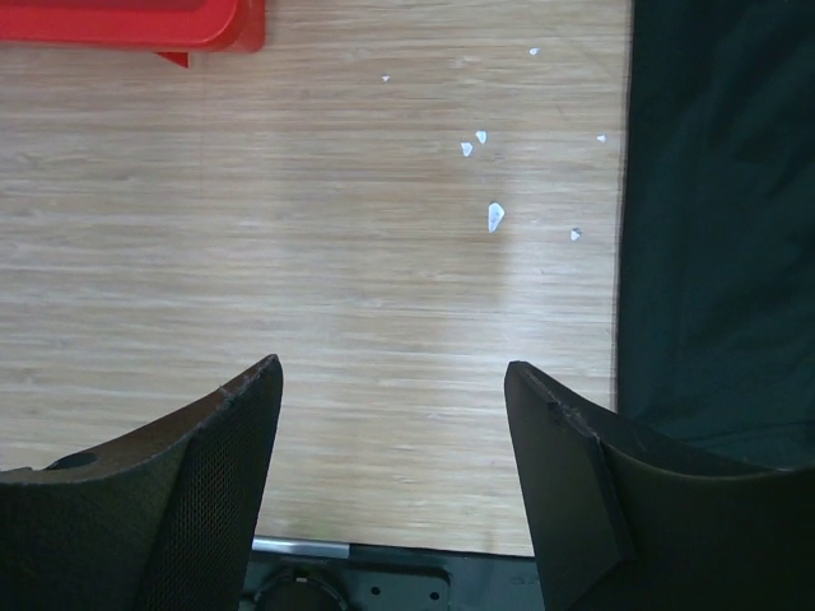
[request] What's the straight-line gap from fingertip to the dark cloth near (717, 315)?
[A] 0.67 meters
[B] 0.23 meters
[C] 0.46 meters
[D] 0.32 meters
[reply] B
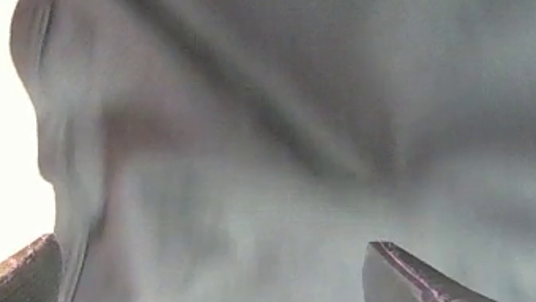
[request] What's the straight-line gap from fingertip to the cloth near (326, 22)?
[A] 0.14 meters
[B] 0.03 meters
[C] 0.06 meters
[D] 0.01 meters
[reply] C
